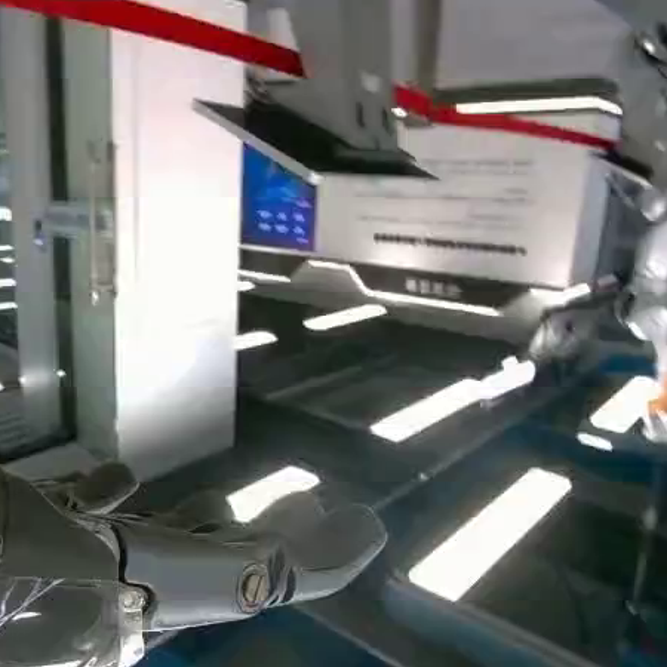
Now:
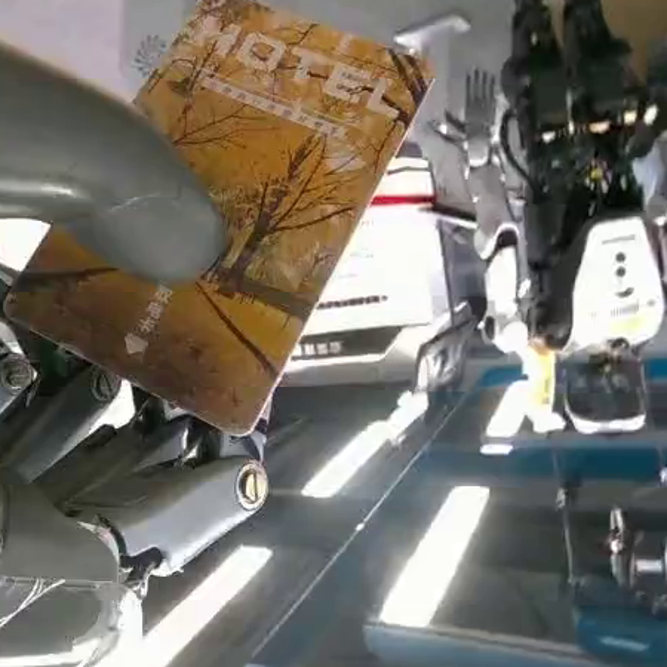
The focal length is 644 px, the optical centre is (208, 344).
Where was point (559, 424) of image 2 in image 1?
out of view
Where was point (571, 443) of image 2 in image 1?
out of view
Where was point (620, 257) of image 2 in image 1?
out of view
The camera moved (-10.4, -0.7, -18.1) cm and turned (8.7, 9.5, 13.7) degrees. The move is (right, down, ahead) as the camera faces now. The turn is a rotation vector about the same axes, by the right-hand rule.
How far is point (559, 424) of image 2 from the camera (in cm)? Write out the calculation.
In image 1: out of view, so can't triangulate
Depth by eye ≈ 208.3 cm
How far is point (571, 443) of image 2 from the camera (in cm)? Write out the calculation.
In image 1: out of view, so can't triangulate
Depth by eye ≈ 403.7 cm
